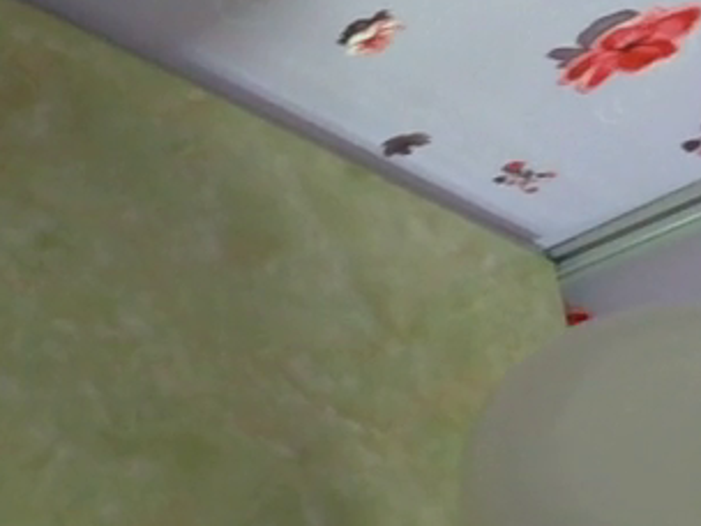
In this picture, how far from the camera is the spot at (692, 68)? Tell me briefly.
701 mm or so.

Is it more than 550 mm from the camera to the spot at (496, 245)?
Yes

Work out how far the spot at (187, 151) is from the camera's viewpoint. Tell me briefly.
Maybe 586 mm.

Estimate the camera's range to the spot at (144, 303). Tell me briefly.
Close to 515 mm.

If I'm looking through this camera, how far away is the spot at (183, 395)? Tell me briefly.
Looks like 511 mm.

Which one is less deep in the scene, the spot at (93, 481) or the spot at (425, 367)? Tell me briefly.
The spot at (93, 481) sits closer.

